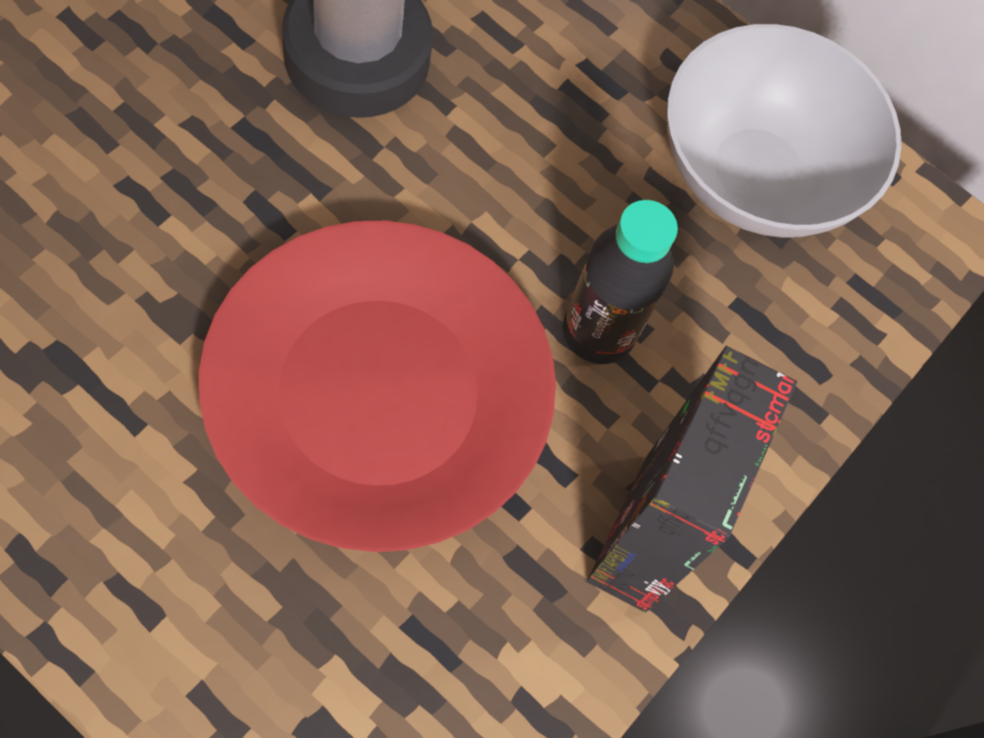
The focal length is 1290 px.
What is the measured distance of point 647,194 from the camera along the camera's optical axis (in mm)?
835

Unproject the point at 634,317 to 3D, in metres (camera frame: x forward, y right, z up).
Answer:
(0.724, 0.080, 0.029)

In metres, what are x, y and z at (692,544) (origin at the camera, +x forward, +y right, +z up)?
(0.604, 0.094, -0.082)

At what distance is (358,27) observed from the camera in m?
0.772

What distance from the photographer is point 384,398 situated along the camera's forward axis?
75.7cm

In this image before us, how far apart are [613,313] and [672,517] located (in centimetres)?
16.5

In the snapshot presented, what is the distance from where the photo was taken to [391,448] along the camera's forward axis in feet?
2.447

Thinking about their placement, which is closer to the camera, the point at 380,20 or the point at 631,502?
the point at 631,502

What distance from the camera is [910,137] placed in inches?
40.30

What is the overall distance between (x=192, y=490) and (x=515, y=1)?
399 mm

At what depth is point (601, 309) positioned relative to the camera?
0.722 m

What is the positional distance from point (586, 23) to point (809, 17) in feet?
0.745

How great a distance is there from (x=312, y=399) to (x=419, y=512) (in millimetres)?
94

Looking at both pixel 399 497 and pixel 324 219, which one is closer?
pixel 399 497

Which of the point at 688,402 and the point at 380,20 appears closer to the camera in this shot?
the point at 688,402

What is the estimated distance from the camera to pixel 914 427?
5.913ft

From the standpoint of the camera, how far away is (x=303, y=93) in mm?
825
